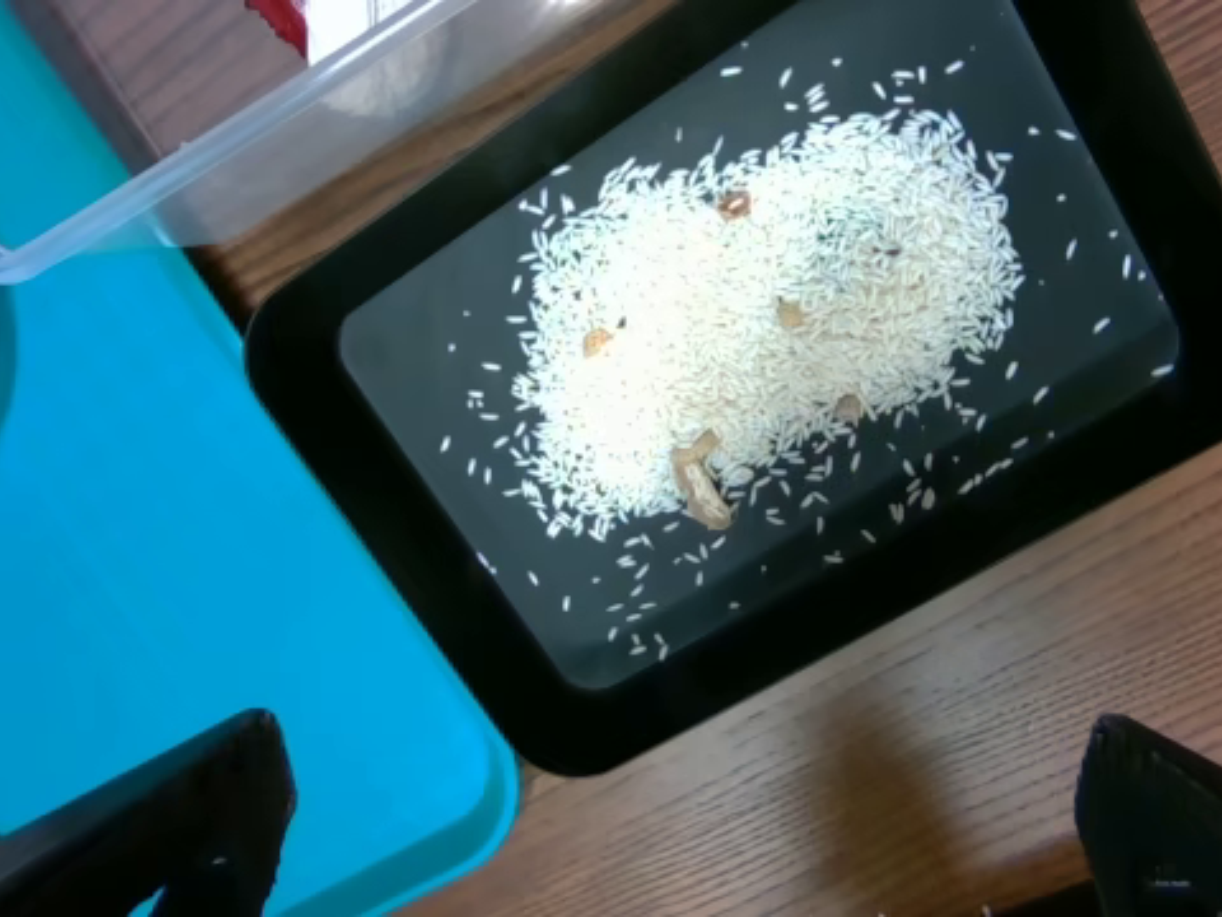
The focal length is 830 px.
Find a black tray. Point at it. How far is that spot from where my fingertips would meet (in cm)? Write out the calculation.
Where the fingertips would meet: pixel (678, 758), depth ≈ 9.5 cm
Black tray: pixel (362, 380), depth ≈ 29.4 cm
Forward = object depth − fingertip depth = 29.4 − 9.5 = 19.9 cm
Right of the fingertips ≈ -11.3 cm
Down from the fingertips ≈ -6.1 cm
Total distance = √(forward² + right² + down²) = √(19.9² + (-11.3)² + (-6.1)²) = 23.7 cm
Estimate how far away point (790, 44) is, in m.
0.261
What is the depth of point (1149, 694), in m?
0.307
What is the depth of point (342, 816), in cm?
33.5
